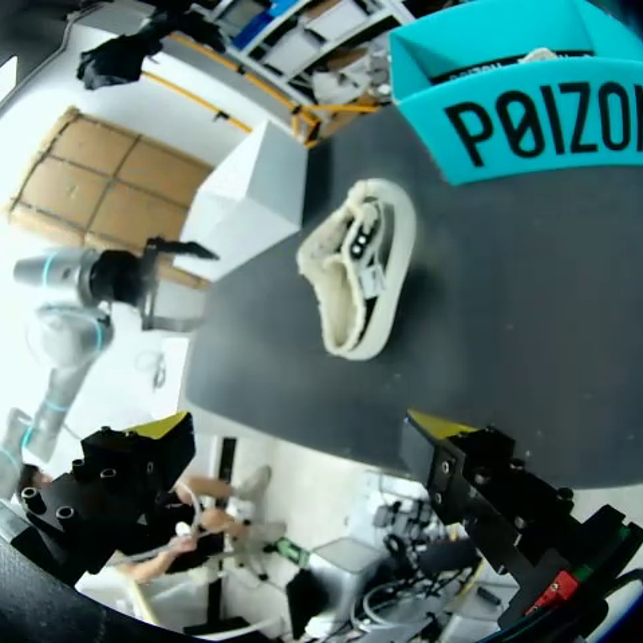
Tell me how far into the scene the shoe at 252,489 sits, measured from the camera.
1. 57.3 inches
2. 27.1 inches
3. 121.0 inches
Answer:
1
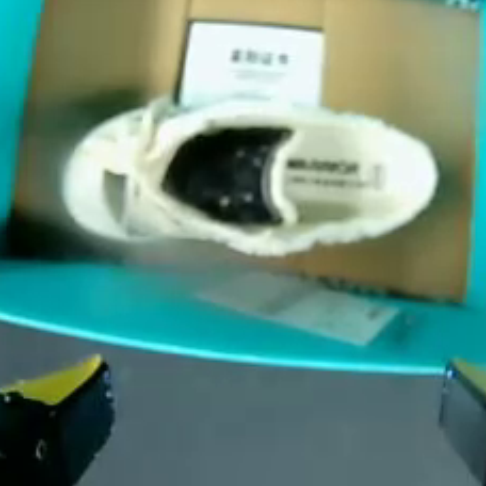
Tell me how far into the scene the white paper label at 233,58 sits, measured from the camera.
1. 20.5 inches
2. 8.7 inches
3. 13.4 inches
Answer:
3
